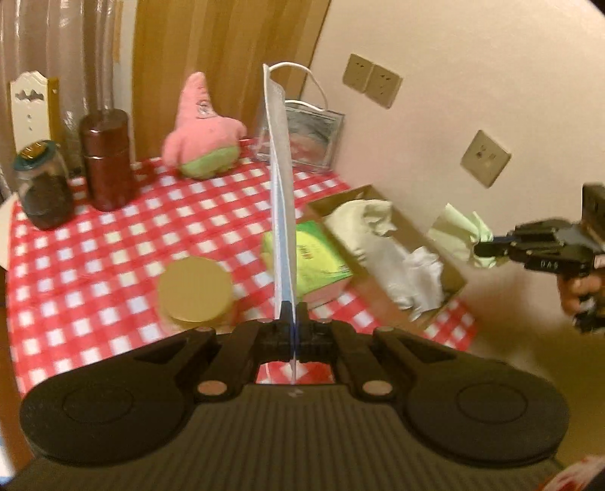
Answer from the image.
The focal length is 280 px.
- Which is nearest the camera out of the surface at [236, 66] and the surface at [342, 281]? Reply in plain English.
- The surface at [342, 281] is nearer.
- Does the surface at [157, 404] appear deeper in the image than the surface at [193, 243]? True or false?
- False
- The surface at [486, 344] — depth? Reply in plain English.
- Looks like 545 millimetres.
